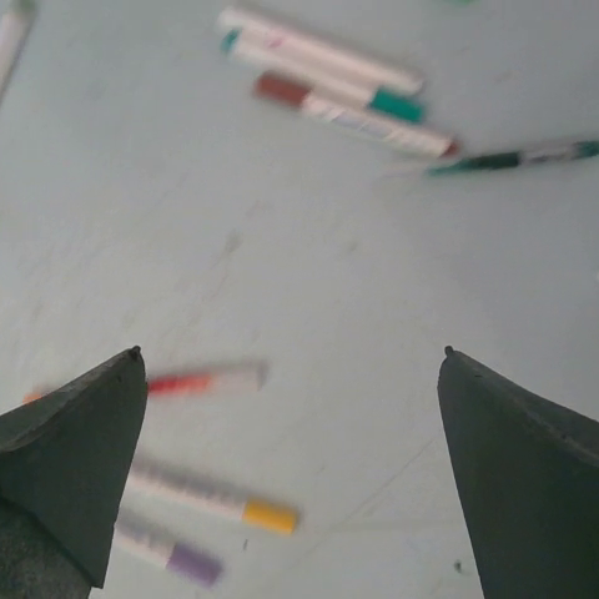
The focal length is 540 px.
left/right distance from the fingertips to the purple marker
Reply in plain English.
9.2 cm left, roughly.
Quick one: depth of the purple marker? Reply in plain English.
31.8 cm.
